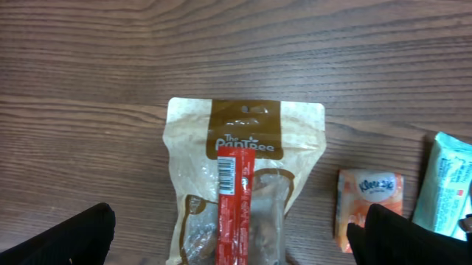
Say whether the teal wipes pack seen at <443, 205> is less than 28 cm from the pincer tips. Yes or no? yes
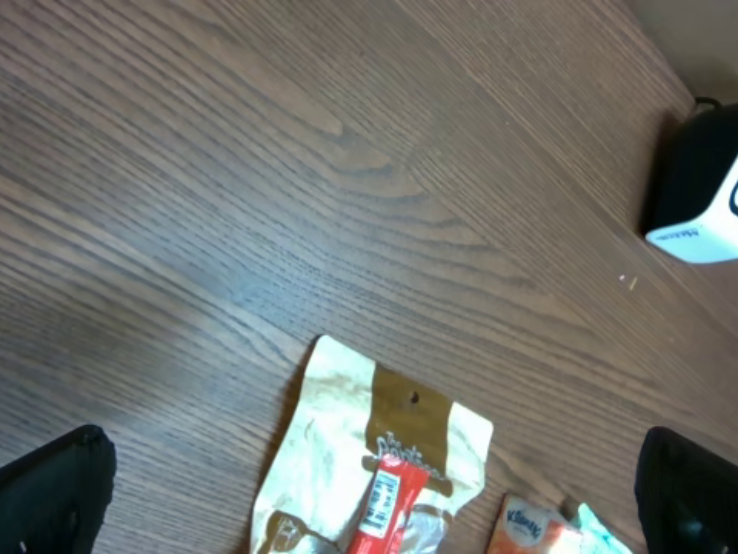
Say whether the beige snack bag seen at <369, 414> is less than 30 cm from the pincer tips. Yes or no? yes
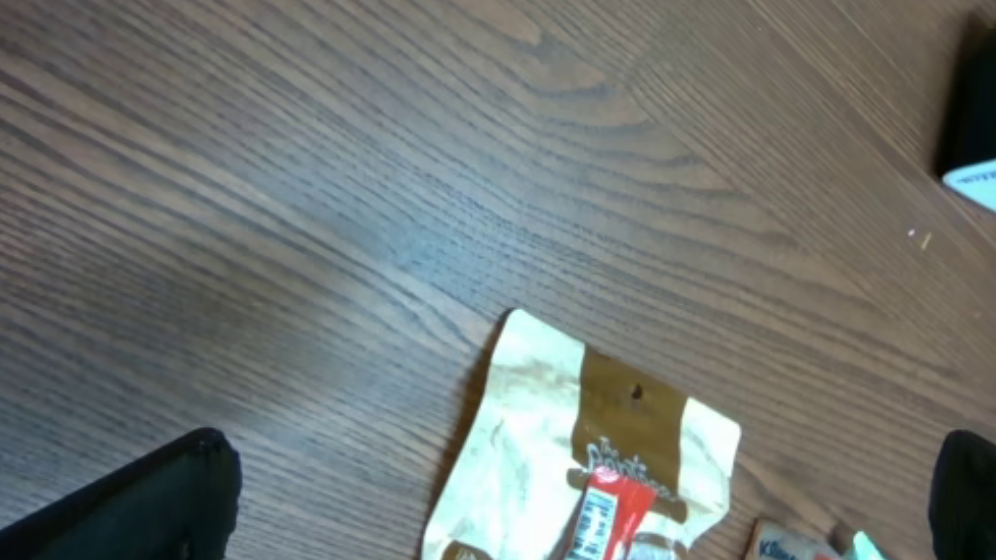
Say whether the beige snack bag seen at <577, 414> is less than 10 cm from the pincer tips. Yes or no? no
